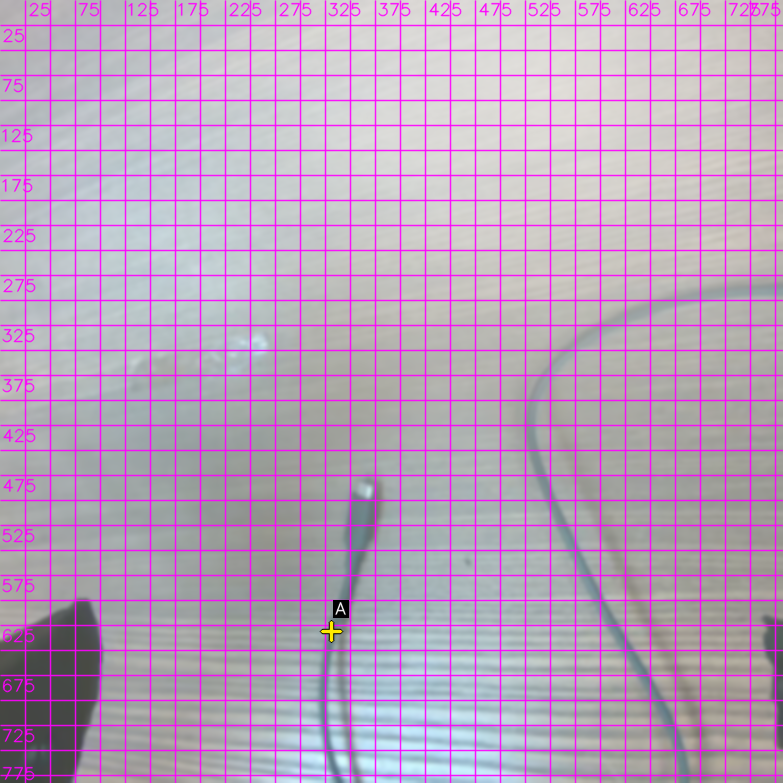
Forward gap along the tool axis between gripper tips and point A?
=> Depth-wise, along the approach, point A lies in front of the fingers by 17.7 centimetres.
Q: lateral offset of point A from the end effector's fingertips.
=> The side offset from the fingertips to point A works out to 5.1 centimetres left.
